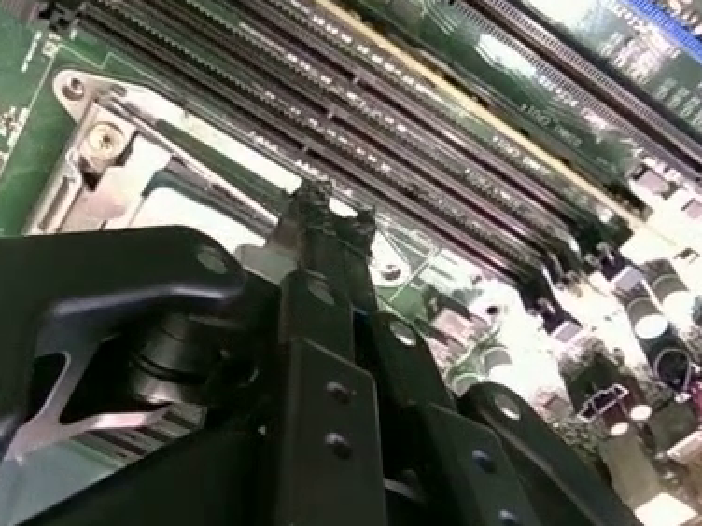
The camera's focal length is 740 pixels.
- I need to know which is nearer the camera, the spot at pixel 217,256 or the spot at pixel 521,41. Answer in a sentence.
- That would be the spot at pixel 217,256.
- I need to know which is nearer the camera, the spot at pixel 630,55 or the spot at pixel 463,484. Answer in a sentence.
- That would be the spot at pixel 463,484.
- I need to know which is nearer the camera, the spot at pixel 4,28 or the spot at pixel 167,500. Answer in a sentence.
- That would be the spot at pixel 167,500.
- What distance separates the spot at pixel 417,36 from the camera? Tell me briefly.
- About 16.8 cm from the camera.
